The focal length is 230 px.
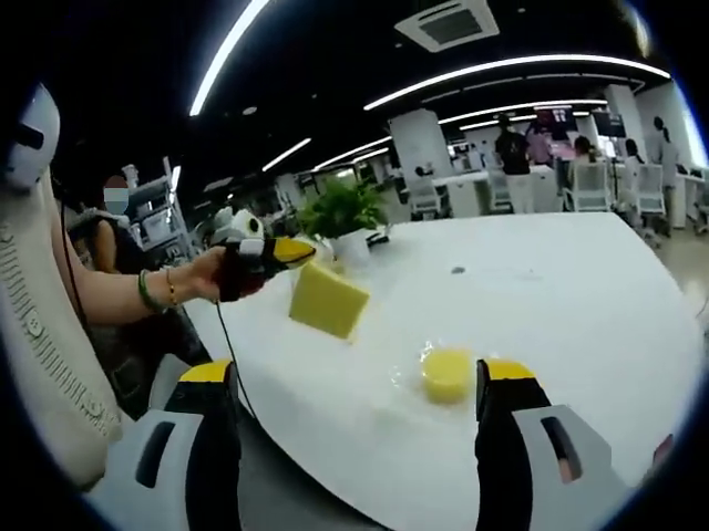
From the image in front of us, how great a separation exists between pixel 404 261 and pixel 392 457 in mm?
658

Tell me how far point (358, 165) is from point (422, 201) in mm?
2319

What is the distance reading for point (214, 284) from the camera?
293 millimetres

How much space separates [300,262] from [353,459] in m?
0.271

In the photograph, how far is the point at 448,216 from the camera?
3254 mm

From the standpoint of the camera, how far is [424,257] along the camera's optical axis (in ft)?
2.618

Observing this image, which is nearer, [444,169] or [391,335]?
[391,335]

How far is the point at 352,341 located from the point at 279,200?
531.5 centimetres

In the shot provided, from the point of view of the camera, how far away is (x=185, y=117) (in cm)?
216.3

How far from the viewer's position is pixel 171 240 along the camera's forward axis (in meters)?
1.851

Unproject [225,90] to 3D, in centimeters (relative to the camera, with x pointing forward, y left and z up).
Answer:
(211.0, 173.6, 227.9)

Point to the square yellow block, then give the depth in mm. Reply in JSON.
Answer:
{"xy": [328, 300], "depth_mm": 258}

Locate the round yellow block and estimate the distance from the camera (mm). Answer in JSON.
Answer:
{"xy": [447, 373], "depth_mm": 280}

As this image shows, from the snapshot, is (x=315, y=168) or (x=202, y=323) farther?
(x=315, y=168)

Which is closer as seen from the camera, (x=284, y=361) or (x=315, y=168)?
(x=284, y=361)

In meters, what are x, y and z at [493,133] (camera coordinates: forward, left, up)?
(4.477, -3.436, 3.220)

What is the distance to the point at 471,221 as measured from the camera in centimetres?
102.6

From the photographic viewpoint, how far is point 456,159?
16.174ft

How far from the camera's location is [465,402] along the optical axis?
10.17 inches

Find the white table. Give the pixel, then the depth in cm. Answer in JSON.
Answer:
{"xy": [554, 300], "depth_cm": 35.3}
